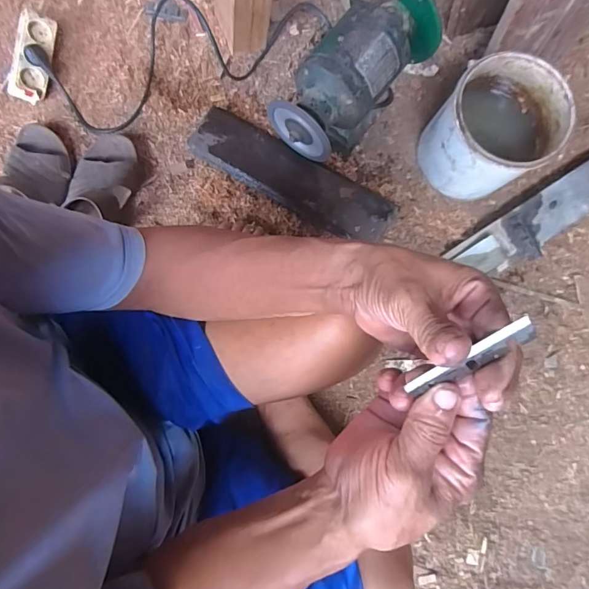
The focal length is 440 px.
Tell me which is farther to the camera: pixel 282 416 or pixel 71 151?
pixel 71 151

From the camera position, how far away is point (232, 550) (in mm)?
343

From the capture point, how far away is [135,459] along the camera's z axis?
366 millimetres

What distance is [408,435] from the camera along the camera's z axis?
27.6 cm

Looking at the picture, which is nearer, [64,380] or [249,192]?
[64,380]

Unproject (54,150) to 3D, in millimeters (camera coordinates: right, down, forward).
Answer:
(-438, -263, 776)

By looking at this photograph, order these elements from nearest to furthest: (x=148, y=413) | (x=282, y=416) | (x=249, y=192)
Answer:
(x=148, y=413), (x=282, y=416), (x=249, y=192)

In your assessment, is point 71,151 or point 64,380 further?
point 71,151

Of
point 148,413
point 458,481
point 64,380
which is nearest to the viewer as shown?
point 458,481

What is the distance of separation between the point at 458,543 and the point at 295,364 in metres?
0.531

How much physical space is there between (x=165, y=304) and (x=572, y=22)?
0.834 m

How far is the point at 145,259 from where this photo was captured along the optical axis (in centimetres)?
40.2

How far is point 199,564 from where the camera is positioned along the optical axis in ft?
1.146

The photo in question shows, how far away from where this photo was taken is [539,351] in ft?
2.520

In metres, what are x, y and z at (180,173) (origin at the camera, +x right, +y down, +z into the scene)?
(-0.211, -0.224, 0.788)

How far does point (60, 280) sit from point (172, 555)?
9.52 inches

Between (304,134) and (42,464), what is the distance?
21.76 inches

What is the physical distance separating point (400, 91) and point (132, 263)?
65.4 centimetres

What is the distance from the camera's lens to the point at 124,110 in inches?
31.84

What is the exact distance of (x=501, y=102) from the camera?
73.1 cm

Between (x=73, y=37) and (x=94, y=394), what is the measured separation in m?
0.807

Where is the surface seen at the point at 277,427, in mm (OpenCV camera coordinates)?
(-27, 196, 659)

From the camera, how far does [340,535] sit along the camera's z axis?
0.958 feet
